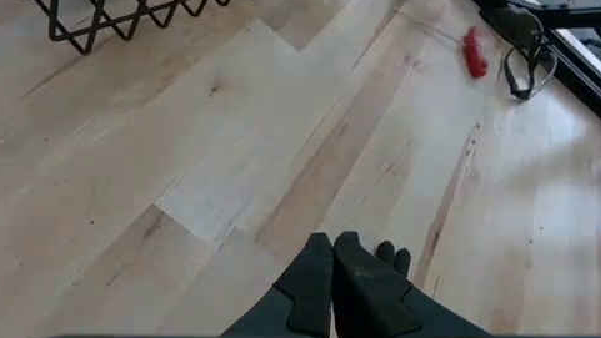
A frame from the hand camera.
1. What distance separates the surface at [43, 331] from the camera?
roughly 16.9 cm
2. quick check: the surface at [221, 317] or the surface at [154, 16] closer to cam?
the surface at [221, 317]
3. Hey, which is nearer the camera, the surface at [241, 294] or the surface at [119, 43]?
the surface at [241, 294]
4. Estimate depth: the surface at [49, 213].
roughly 19.2 cm
